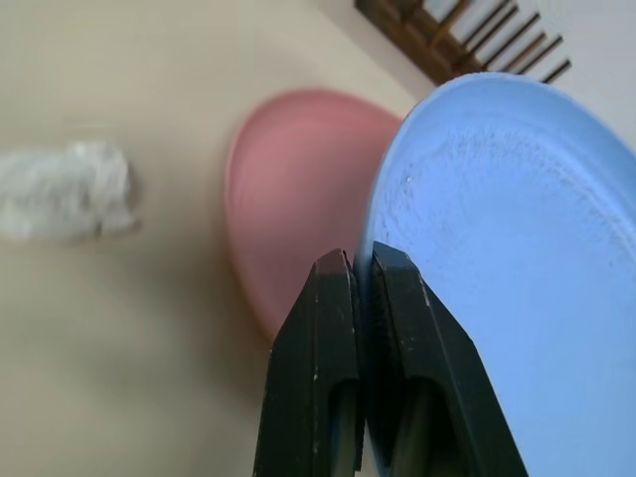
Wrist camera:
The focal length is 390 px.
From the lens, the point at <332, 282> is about 7.6 centimeters away.
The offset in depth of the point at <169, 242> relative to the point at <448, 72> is -25.1 centimeters.
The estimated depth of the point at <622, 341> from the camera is 15.5 centimeters.
